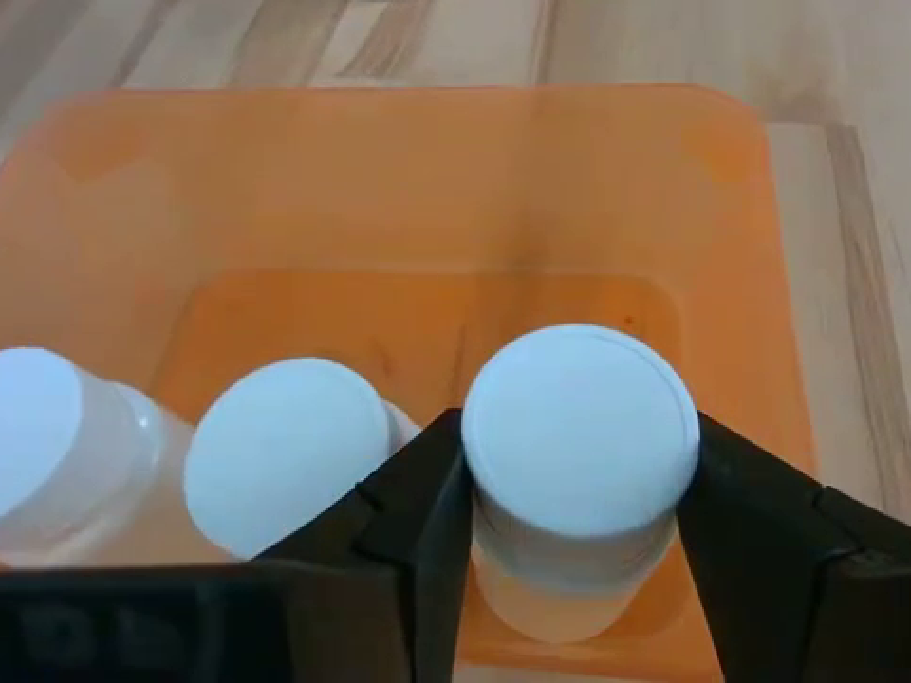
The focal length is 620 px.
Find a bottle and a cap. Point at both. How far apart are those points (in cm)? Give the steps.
Bottle: at (577, 410), depth ≈ 9.2 cm
Cap: at (291, 439), depth ≈ 10.3 cm
Gap across the image ≈ 4.7 cm
Depth gap = 10.3 − 9.2 = 1.1 cm
Distance = √(gap across the image² + depth gap²) = √(4.7² + 1.1²) = 4.8 cm
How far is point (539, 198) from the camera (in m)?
0.19
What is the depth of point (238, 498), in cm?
10.0
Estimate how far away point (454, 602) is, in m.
0.09
